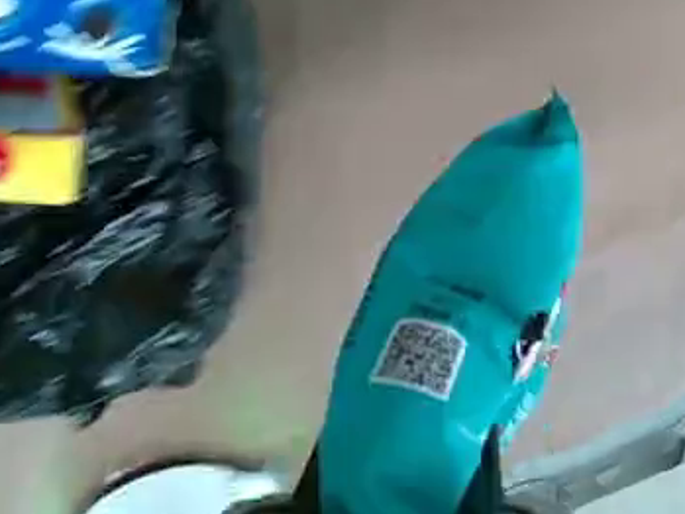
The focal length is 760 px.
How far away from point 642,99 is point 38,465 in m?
0.551

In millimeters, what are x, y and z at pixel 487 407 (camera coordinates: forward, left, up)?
(124, -24, -25)

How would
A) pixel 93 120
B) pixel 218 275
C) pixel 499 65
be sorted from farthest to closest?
pixel 499 65
pixel 218 275
pixel 93 120

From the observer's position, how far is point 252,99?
1.348 feet

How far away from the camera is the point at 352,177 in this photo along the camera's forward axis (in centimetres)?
54.3

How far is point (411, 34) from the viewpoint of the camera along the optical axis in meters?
0.485

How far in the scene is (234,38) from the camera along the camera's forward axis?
1.252 ft

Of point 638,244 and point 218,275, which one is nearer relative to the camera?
point 218,275

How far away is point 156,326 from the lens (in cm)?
48.0

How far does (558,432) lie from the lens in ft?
2.895

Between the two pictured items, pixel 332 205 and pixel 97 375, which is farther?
pixel 332 205

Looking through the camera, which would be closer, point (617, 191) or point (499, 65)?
point (499, 65)

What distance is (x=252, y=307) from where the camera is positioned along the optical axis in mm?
588

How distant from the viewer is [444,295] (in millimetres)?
131

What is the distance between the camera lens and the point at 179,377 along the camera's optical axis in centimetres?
49.5

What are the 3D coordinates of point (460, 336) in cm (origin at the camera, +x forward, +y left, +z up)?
(12.7, -2.0, -1.3)

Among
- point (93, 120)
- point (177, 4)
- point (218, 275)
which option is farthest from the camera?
point (218, 275)

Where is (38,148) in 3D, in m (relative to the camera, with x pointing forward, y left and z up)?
(0.356, 0.133, 0.049)

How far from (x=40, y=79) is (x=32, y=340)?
0.171 meters

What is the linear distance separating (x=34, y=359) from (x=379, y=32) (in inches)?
11.27

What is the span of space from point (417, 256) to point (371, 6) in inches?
14.19

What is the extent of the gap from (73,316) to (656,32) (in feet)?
1.498

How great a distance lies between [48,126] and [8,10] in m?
0.051
